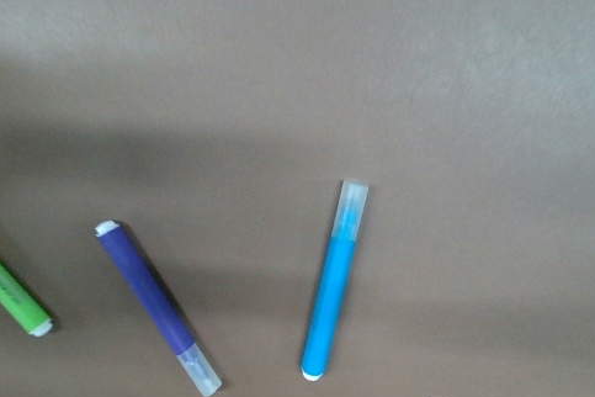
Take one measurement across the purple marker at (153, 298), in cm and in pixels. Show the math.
Actual size ~ 13.3 cm
Edges: (103, 221), (215, 391)
Apparent size = sqrt((215 - 103)**2 + (391 - 221)**2) = 204 px
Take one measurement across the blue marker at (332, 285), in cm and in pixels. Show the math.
Actual size ~ 13.2 cm
Edges: (310, 380), (356, 183)
Apparent size = sqrt((356 - 310)**2 + (380 - 183)**2) = 202 px
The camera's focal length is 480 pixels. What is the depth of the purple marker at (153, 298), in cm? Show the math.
Depth = focal length * actual size / apparent size = 480 * 13.3 / 204 = 31.3 cm
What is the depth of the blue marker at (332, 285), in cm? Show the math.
Depth = focal length * actual size / apparent size = 480 * 13.2 / 202 = 31.4 cm
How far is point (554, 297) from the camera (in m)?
0.297
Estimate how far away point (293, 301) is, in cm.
31.1
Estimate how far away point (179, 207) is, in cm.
30.0
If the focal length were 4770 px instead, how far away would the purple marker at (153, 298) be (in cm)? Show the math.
Depth = focal length * actual size / apparent size = 4770 * 13.3 / 204 = 311.0 cm
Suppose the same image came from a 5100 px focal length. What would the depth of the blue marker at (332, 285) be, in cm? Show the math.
Depth = focal length * actual size / apparent size = 5100 * 13.2 / 202 = 333.3 cm
